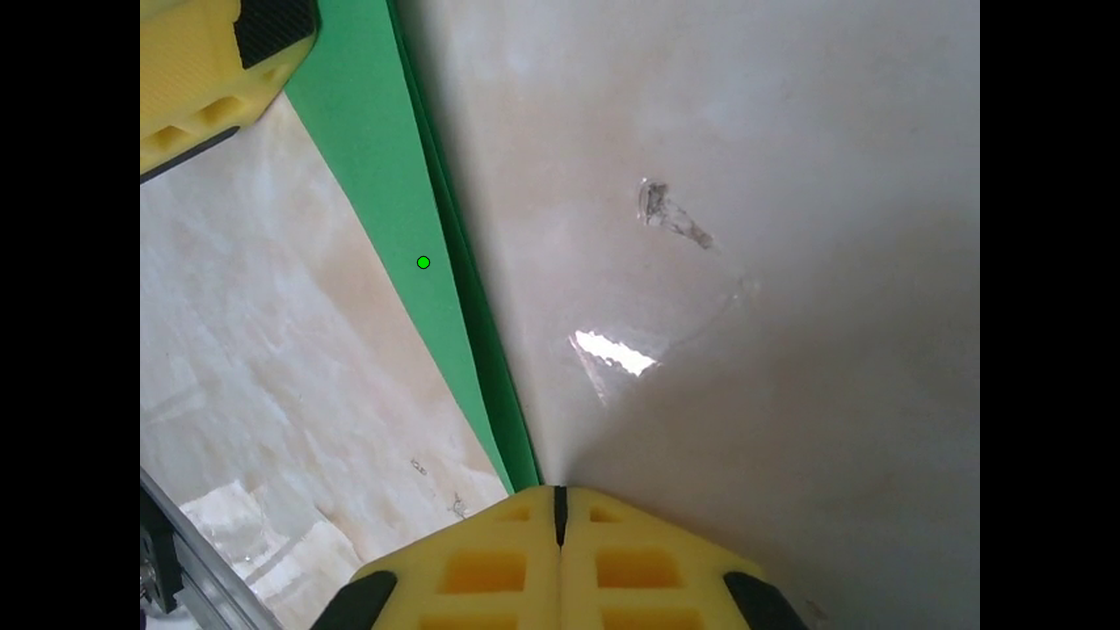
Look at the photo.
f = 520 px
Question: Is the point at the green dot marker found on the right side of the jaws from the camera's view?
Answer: no

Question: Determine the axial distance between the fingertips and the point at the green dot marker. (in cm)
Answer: approx. 2.7 cm

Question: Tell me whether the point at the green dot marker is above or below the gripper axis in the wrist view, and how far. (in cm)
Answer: up 3.9 cm

